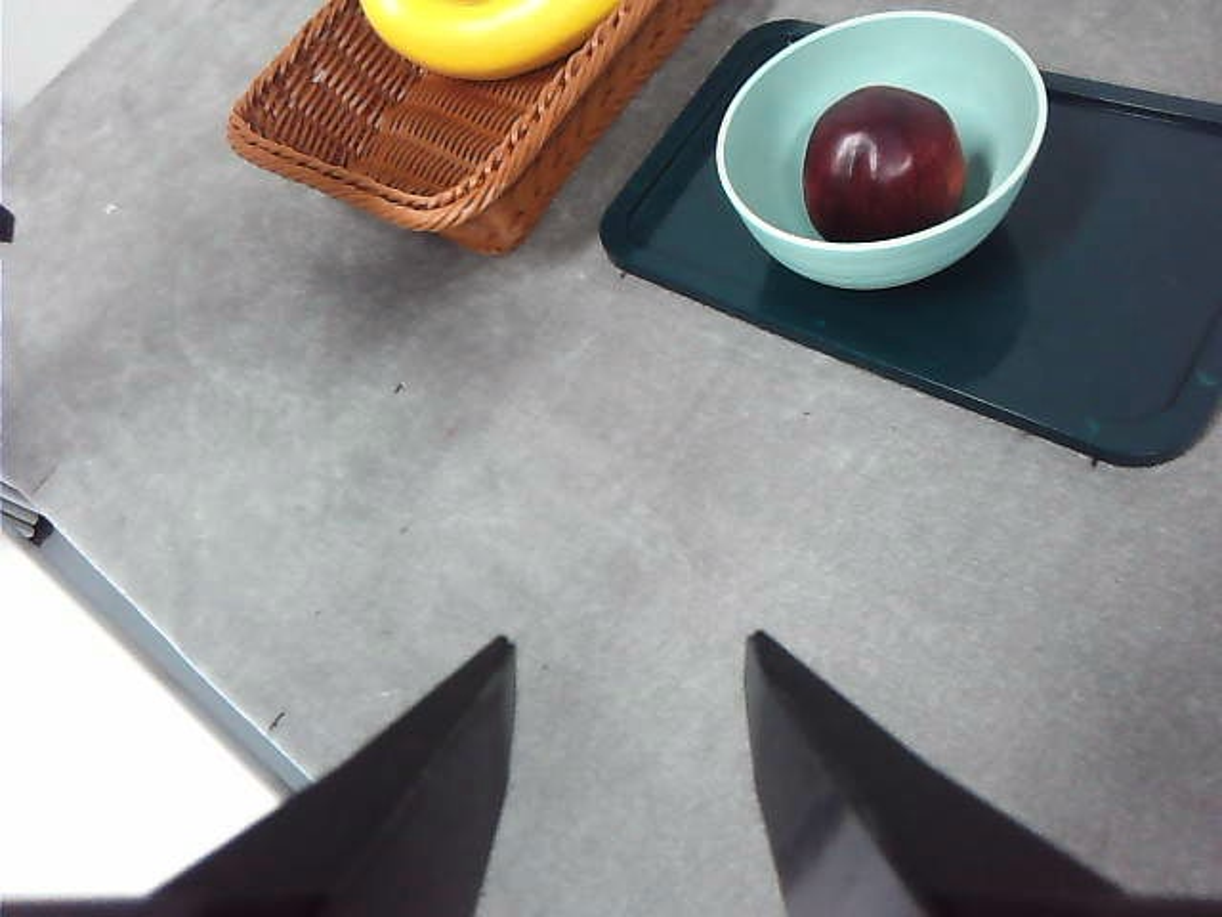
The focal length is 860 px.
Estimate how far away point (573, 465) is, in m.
0.368
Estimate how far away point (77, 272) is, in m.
0.545
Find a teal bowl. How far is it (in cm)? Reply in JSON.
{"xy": [850, 253], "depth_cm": 30.5}
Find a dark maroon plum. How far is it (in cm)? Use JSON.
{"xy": [883, 161], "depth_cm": 32.0}
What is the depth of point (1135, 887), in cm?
24.7
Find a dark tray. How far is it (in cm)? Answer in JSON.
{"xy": [1127, 325], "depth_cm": 32.0}
